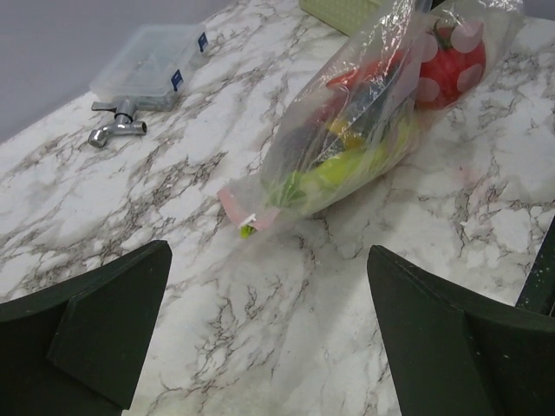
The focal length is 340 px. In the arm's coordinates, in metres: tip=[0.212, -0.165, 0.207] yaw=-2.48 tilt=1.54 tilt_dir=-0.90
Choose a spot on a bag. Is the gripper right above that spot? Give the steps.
Bag: pixel (414, 61)
Where the gripper would land: (299, 366)
Offset right in the picture ~ 0.114 m
Offset up in the picture ~ 0.191 m
Picture right, in the arm's axes = (cos(yaw), sin(yaw)) = (cos(-2.48), sin(-2.48)) = (-0.789, -0.614)
Picture up, in the arm's axes = (-sin(yaw), cos(yaw)) = (0.614, -0.789)
Move = offset right * picture right + offset up * picture up = 0.114 * (-0.789, -0.614) + 0.191 * (0.614, -0.789) = (0.027, -0.221) m
New position = tip + move = (0.212, -0.165) + (0.027, -0.221) = (0.239, -0.386) m
Length of the move = sqrt(0.027**2 + (-0.221)**2) = 0.223 m
Lined up (within 0.02 m)? 0.223 >= 0.02, so no
